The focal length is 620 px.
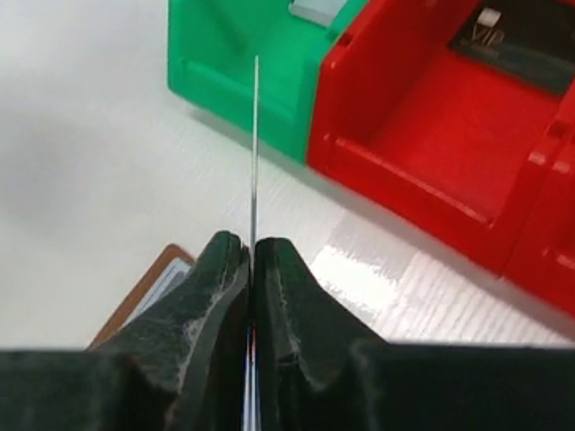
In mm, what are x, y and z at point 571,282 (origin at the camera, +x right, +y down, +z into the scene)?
(123, 29, 276)

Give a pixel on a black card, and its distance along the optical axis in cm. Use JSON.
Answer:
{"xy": [536, 35], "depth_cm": 35.6}

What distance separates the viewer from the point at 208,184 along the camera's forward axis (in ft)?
1.318

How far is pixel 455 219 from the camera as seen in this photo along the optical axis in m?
0.299

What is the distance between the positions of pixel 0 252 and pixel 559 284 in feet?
1.185

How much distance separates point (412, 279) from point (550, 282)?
73 millimetres

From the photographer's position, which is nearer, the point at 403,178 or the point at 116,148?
the point at 403,178

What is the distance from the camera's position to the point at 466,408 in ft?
0.107

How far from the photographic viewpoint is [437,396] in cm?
3.3

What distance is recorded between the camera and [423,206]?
1.013ft

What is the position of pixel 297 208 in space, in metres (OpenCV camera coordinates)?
(0.005, -0.005, 0.374)

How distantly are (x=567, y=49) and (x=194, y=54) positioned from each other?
8.72 inches

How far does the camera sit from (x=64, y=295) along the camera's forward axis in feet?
1.329

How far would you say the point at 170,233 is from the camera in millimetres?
397

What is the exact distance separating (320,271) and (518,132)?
13.3 cm

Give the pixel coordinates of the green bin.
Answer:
(235, 67)

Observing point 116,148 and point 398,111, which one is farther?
point 116,148

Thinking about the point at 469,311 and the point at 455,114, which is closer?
the point at 469,311

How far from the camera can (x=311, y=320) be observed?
9.2cm
